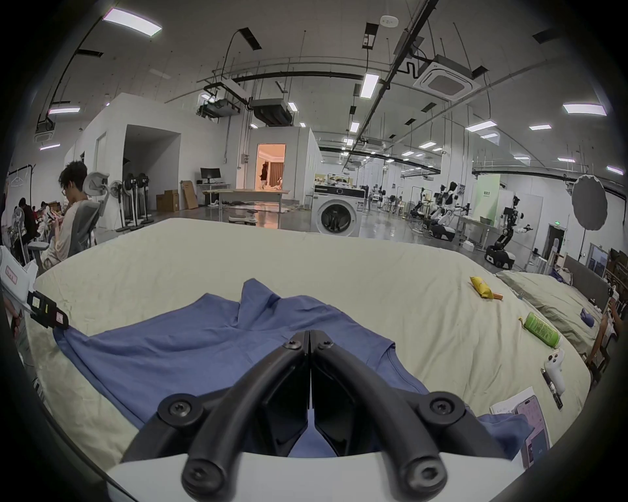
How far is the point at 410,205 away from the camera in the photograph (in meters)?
7.213

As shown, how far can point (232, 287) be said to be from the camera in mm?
433

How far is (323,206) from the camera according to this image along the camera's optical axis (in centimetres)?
207.6

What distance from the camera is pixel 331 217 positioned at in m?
2.328

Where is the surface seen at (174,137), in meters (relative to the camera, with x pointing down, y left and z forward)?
(-3.336, 4.078, 3.727)

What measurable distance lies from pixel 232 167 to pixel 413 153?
765.4cm

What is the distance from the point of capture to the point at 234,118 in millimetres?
5250

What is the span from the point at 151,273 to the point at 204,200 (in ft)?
20.210

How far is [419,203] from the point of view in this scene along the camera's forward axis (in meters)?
7.053

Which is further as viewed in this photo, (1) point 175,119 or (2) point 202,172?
(2) point 202,172

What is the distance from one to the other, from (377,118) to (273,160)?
5.625 metres

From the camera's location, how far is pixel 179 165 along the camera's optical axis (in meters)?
4.062

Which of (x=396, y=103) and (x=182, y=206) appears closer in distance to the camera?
(x=182, y=206)

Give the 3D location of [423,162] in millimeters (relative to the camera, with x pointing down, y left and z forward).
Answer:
(-4167, -5096, 7102)

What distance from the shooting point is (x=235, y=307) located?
35.7 cm

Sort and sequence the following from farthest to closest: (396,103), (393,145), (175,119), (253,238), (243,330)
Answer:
1. (393,145)
2. (396,103)
3. (175,119)
4. (253,238)
5. (243,330)

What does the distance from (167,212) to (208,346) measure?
5.680m

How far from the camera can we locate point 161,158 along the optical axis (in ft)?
12.837

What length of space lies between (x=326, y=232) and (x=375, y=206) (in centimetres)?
636.3

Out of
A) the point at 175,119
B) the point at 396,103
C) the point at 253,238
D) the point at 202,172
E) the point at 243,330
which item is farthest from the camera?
the point at 396,103

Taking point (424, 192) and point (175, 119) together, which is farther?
point (424, 192)

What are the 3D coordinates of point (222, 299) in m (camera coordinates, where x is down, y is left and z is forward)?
(0.105, 0.203, 0.371)

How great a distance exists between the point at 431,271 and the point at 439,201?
569.3 cm
